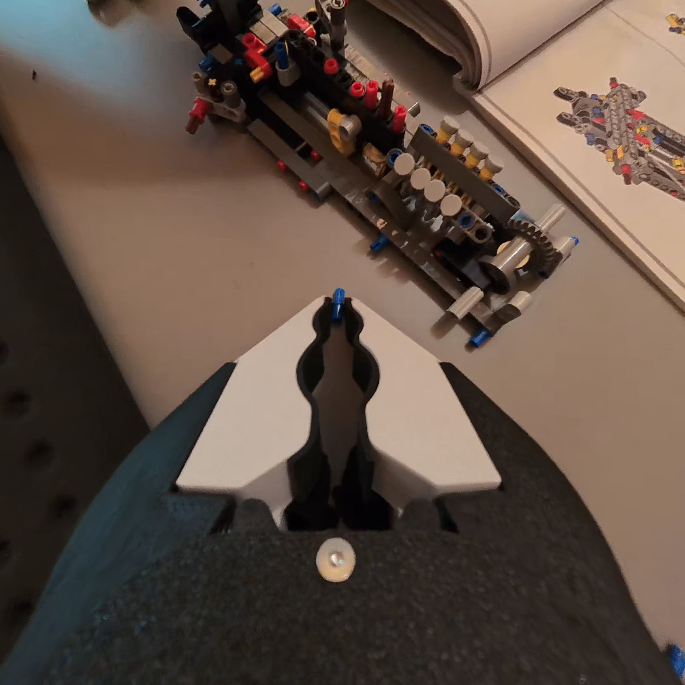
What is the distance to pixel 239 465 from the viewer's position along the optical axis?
0.223 feet

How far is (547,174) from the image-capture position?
0.170 meters

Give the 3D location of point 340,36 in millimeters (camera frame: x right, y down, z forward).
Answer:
(-1, -159, 166)

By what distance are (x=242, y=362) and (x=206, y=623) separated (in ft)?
0.200

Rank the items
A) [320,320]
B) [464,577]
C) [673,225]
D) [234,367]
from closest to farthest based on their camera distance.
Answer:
[464,577] < [234,367] < [320,320] < [673,225]

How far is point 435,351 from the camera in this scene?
0.496 ft

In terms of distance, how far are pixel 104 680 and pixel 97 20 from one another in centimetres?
28.6

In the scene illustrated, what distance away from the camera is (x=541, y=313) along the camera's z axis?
6.15 inches

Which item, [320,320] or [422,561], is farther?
[320,320]

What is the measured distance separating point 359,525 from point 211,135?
0.661 feet

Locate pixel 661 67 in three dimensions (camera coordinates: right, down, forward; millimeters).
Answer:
(181, -156, 182)

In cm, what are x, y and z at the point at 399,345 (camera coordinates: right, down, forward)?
(1.8, 0.1, 10.3)

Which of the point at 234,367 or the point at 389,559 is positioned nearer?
the point at 389,559

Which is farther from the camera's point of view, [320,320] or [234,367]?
[320,320]

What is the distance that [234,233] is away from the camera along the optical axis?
15.9 cm

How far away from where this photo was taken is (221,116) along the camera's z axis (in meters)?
0.162

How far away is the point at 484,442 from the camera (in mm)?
73

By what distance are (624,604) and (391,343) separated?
7.1 cm

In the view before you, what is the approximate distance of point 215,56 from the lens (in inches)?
6.59

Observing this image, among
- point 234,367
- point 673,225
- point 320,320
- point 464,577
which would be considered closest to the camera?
point 464,577

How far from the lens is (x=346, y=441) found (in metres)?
0.142

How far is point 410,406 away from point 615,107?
0.713ft

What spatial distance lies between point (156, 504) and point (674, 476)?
0.652 ft
